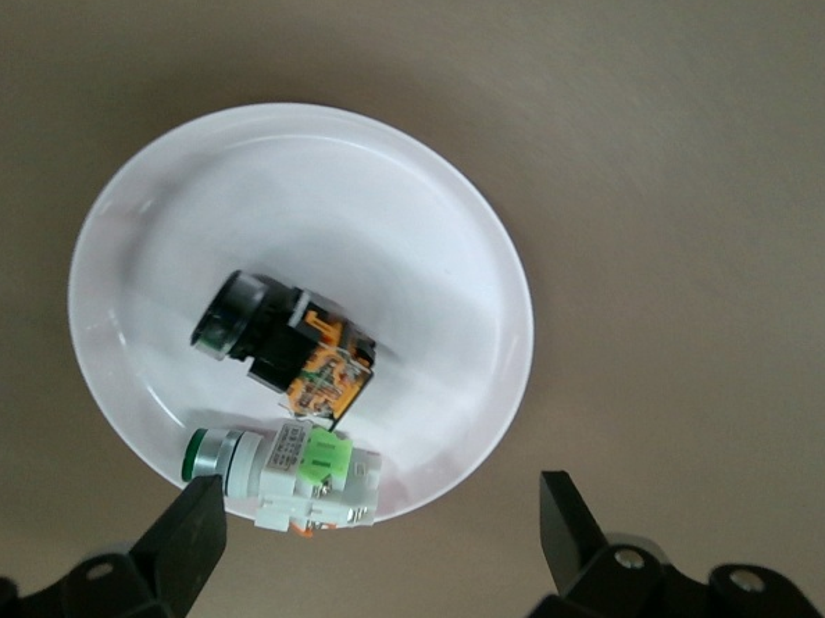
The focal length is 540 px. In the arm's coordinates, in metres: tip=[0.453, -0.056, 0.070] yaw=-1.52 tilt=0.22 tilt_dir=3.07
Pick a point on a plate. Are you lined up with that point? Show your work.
Plate: pixel (427, 228)
Going straight down, the gripper lands at: (395, 367)
Gap right in the image ≈ 0.014 m
Gap up in the image ≈ 0.062 m
Image right, in the arm's axes = (cos(yaw), sin(yaw)) = (cos(-1.52), sin(-1.52)) = (0.051, -0.999)
Image up, in the arm's axes = (-sin(yaw), cos(yaw)) = (0.999, 0.051)
Move = gap right * image right + gap up * image up = 0.014 * (0.051, -0.999) + 0.062 * (0.999, 0.051) = (0.063, -0.011) m
New position = tip + move = (0.453, -0.056) + (0.063, -0.011) = (0.516, -0.067) m
Length of the move = sqrt(0.063^2 + (-0.011)^2) = 0.064 m
Lined up (within 0.02 m)? 0.064 >= 0.02, so no
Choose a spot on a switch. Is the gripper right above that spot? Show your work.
Switch: pixel (281, 340)
Going straight down, the gripper lands at: (395, 367)
Gap right in the image ≈ -0.040 m
Gap up in the image ≈ 0.027 m
Image right, in the arm's axes = (cos(yaw), sin(yaw)) = (cos(-1.52), sin(-1.52)) = (0.051, -0.999)
Image up, in the arm's axes = (-sin(yaw), cos(yaw)) = (0.999, 0.051)
Move = gap right * image right + gap up * image up = -0.040 * (0.051, -0.999) + 0.027 * (0.999, 0.051) = (0.025, 0.041) m
New position = tip + move = (0.453, -0.056) + (0.025, 0.041) = (0.478, -0.015) m
Length of the move = sqrt(0.025^2 + 0.041^2) = 0.048 m
Lined up (within 0.02 m)? 0.048 >= 0.02, so no
